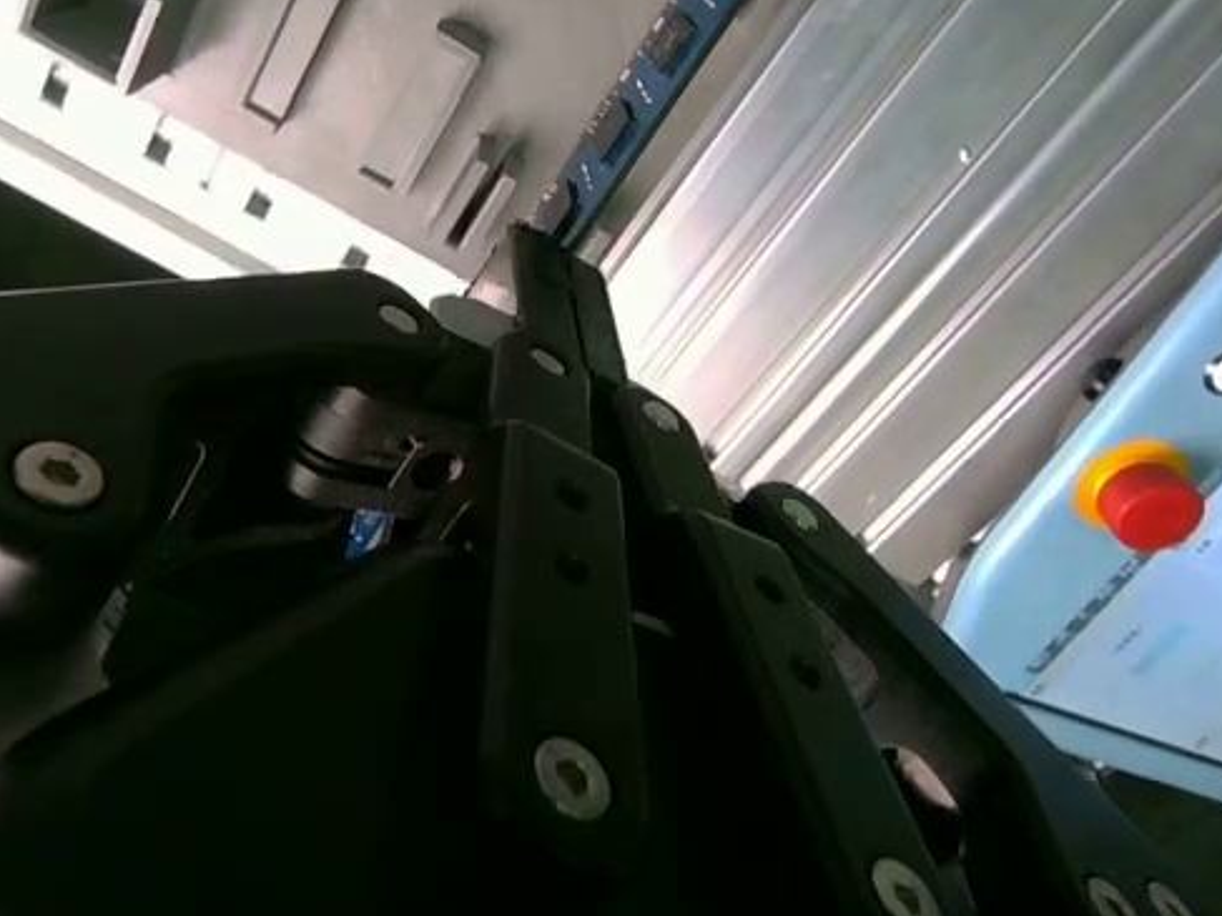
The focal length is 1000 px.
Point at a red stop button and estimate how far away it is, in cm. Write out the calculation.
Position in the image: (1147, 503)
Edges: (1117, 474), (1185, 541)
Apparent span = sqrt((1185 - 1117)^2 + (541 - 474)^2) = 95 px
Real span: about 3.0 cm
Distance = focal length * real span / apparent span = 1000 * 3.0 / 95 = 31.6 cm
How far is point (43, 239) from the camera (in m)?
1.243
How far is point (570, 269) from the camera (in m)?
0.161
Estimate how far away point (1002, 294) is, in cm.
35.6
